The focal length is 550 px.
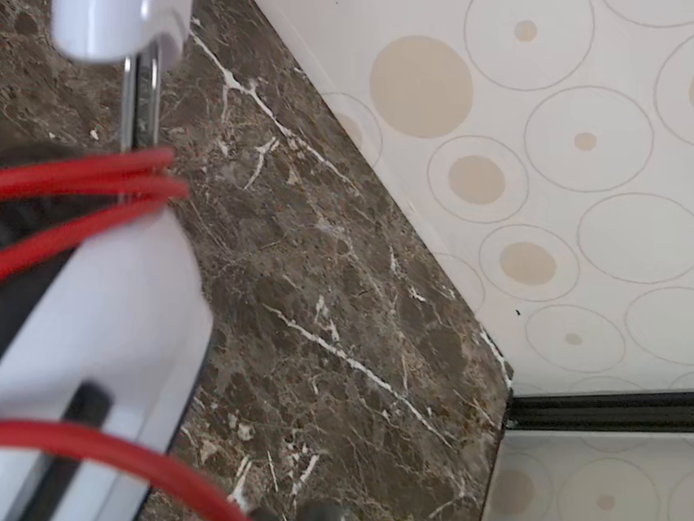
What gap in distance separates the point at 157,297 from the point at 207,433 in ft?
1.125

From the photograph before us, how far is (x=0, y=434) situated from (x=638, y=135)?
53.3 cm

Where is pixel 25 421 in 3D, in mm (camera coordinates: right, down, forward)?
(-44, 20, 71)

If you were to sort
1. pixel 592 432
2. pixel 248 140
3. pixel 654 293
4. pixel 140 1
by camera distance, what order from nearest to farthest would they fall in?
pixel 140 1 → pixel 248 140 → pixel 654 293 → pixel 592 432

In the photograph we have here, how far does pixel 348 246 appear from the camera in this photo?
567 mm

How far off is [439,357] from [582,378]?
19.8cm

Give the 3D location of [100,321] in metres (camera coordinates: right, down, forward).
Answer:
(-0.040, 0.009, 0.085)

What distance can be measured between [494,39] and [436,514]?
433 mm

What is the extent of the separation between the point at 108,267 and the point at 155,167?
2.2cm

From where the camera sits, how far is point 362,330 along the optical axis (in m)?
0.557

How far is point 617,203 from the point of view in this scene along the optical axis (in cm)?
54.6

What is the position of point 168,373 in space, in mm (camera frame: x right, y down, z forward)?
(-33, 19, 99)

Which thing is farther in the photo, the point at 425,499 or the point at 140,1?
the point at 425,499

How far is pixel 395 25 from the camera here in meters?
0.512

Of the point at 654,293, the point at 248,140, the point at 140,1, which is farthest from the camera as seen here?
the point at 654,293

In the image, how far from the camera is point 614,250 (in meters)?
0.580

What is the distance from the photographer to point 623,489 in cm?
65.1

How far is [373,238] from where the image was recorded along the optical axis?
1.955 feet

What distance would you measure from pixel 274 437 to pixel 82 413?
38.9 cm

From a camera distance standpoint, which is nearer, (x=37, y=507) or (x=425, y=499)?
(x=37, y=507)

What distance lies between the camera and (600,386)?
0.708 meters

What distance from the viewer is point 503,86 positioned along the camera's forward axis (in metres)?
0.514

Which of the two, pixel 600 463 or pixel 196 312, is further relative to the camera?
pixel 600 463
